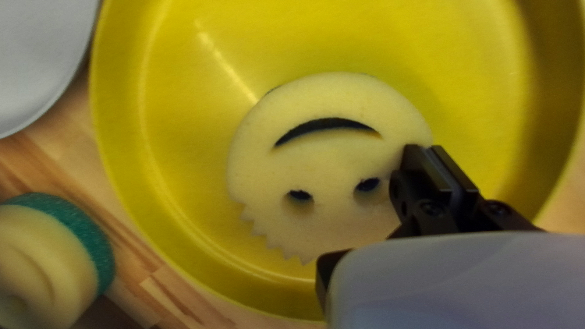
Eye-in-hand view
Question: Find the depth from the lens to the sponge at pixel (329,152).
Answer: The sponge at pixel (329,152) sits about 15.3 centimeters away.

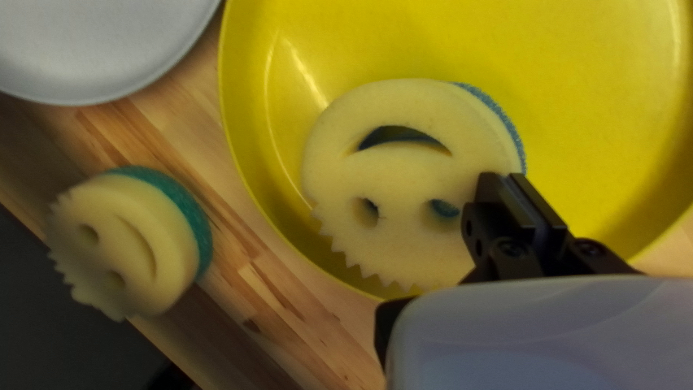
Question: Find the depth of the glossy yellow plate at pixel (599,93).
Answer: The glossy yellow plate at pixel (599,93) sits about 19.4 centimeters away.

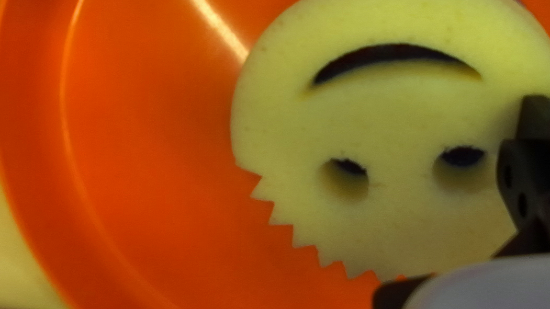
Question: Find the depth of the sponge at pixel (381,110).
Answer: The sponge at pixel (381,110) sits about 15.3 centimeters away.

